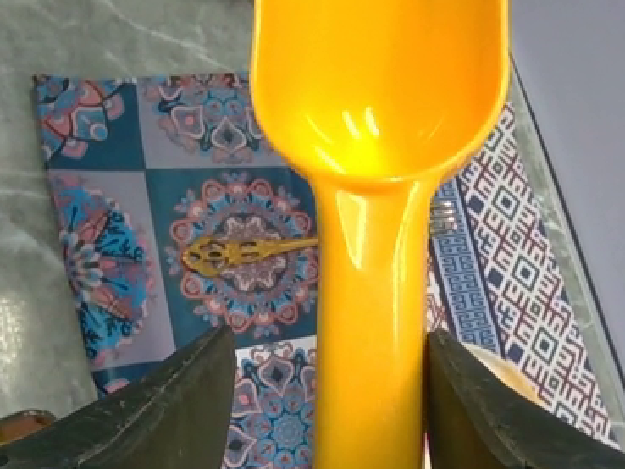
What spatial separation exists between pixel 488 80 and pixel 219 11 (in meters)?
0.365

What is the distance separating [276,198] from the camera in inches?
17.82

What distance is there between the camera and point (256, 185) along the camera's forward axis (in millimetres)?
448

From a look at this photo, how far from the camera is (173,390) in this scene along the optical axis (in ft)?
0.341

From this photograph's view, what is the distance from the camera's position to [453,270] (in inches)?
20.08

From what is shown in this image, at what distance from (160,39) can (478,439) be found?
0.413 metres

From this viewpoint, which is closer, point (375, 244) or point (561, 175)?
point (375, 244)

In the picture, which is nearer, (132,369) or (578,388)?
(132,369)

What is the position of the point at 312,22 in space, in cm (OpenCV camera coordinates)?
(0.0, -5.3, 16.9)

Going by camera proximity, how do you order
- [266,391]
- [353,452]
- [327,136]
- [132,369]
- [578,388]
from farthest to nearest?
[578,388]
[266,391]
[132,369]
[327,136]
[353,452]

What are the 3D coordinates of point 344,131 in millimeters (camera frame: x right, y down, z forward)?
(8, -25, 161)

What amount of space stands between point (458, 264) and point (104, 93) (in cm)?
28.1

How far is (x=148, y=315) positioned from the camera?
388mm

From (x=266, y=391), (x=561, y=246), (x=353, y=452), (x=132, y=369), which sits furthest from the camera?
(x=561, y=246)

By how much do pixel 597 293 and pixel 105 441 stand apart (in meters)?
0.578

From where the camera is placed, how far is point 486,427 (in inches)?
3.41

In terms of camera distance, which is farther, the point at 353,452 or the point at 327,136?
the point at 327,136

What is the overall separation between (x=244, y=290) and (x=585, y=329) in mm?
316

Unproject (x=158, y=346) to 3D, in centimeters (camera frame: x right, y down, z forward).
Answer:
(-8.8, 6.4, 38.5)

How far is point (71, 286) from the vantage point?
37.2 cm

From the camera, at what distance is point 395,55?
0.550ft

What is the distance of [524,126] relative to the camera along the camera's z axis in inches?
23.49

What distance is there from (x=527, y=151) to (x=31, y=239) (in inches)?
16.38
